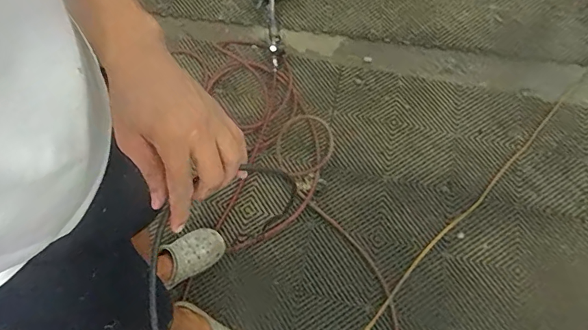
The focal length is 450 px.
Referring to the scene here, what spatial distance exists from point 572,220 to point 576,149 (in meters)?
0.23

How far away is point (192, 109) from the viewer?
0.39 metres

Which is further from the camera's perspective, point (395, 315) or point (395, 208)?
point (395, 208)

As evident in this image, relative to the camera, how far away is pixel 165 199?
39.3 cm

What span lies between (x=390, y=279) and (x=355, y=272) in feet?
0.33

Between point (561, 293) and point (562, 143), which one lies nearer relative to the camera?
point (561, 293)

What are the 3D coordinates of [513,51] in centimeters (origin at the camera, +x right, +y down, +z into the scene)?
(78.4, -41.2, 168.1)

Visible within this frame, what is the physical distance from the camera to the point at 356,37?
1699 millimetres

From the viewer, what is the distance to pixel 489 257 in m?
1.40

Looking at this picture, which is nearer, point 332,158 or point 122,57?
point 122,57

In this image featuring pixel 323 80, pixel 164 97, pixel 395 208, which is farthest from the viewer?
pixel 323 80

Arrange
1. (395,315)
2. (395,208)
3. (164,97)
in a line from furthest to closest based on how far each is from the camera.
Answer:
(395,208)
(395,315)
(164,97)

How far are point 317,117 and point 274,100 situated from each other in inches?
6.16

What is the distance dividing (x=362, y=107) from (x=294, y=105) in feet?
0.77

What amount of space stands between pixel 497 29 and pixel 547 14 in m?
0.19

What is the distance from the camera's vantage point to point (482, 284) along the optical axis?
1367 mm

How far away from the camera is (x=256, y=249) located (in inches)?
54.86

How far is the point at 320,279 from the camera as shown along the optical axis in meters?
1.36

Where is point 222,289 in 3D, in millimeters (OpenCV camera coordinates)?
(-211, 366, 1325)

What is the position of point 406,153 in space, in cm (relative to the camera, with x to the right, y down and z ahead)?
(36.1, -3.9, 149.6)

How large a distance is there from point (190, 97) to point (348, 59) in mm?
1324

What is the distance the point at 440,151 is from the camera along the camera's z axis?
4.934 feet

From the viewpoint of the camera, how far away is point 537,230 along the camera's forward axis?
1433 mm
